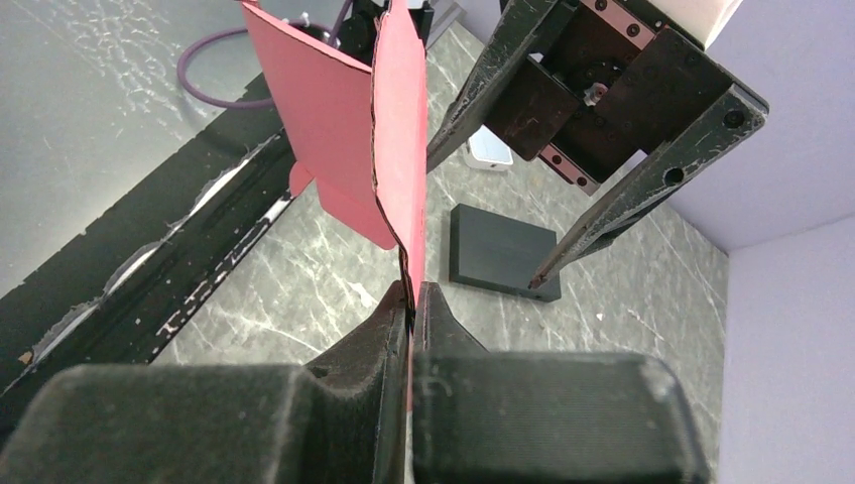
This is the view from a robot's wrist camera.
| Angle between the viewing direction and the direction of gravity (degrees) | 35 |
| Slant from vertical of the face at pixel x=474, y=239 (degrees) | 90 |
